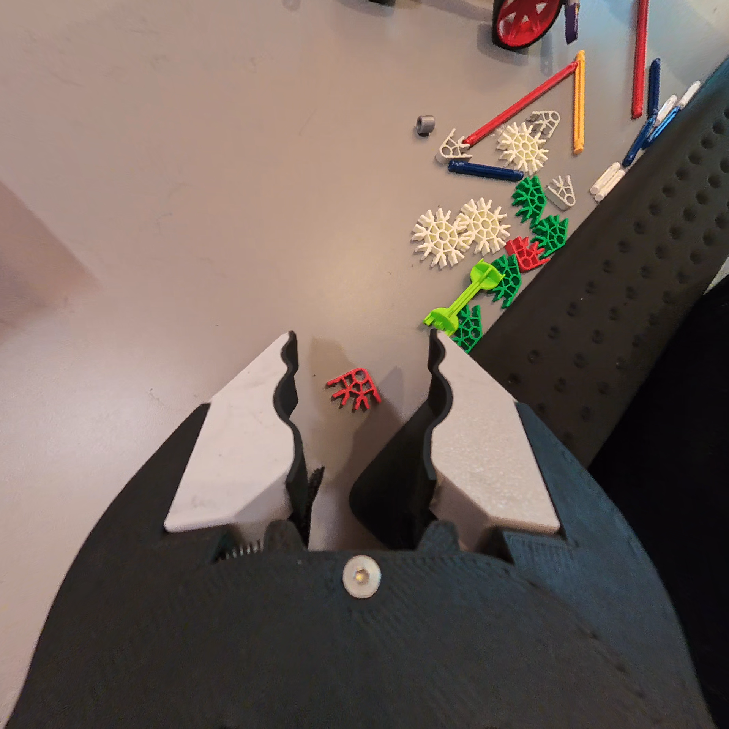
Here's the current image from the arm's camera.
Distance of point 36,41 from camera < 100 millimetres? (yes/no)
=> No.
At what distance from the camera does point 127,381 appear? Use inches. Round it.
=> Roughly 6 inches from the viewpoint.
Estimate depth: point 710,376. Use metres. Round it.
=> It's about 0.18 metres away.
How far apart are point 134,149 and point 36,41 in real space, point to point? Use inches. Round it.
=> Around 3 inches, point to point.
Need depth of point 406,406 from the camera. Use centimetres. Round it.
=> It's about 18 centimetres away.
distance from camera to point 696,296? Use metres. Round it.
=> About 0.22 metres from the camera.
